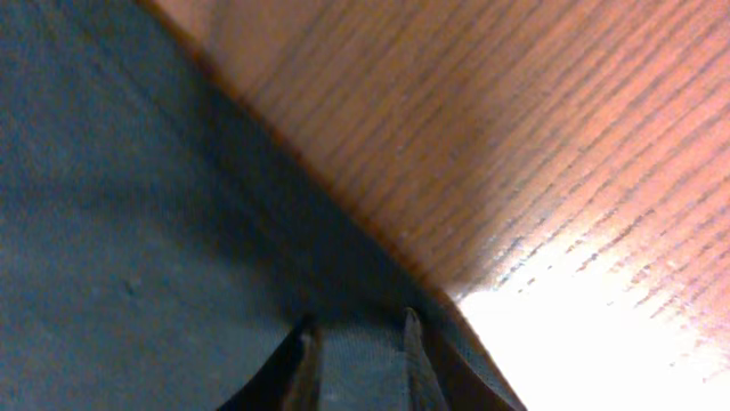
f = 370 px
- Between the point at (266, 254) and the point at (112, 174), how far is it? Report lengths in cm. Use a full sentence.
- As the crow flies, the point at (112, 174) to the point at (266, 254) is 5 centimetres.
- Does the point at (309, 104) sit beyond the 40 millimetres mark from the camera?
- Yep
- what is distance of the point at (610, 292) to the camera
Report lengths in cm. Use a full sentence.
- In camera coordinates, the point at (610, 292) has a depth of 9 centimetres.
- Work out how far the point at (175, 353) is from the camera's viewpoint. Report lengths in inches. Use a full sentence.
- Measured from the camera, the point at (175, 353) is 4 inches away.
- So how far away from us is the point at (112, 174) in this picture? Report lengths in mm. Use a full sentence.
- Along the camera's viewing axis, the point at (112, 174) is 99 millimetres out.
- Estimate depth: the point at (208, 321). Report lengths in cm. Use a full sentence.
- The point at (208, 321) is at a depth of 11 centimetres.
